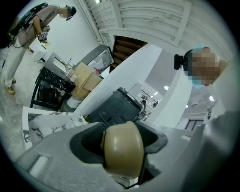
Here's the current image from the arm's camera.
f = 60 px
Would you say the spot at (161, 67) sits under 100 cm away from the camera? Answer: no
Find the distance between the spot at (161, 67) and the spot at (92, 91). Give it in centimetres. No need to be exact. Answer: 379 cm
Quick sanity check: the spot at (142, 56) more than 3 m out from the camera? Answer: no
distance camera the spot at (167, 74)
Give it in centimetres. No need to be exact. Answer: 273 cm
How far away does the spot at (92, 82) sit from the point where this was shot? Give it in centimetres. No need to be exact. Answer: 81 cm
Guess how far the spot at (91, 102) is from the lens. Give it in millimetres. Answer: 879 mm
